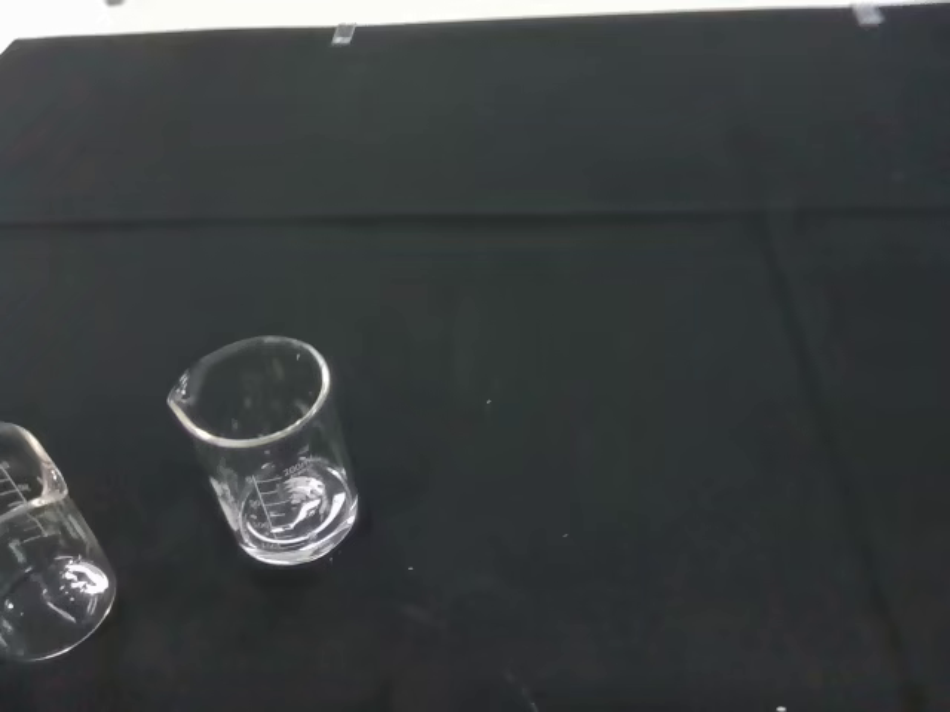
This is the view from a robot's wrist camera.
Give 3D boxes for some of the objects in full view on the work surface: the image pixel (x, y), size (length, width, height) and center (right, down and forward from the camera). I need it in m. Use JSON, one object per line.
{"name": "clear glass beaker", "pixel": [259, 414], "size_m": [0.068, 0.066, 0.096], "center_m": [-0.097, 0.049, 0.439]}

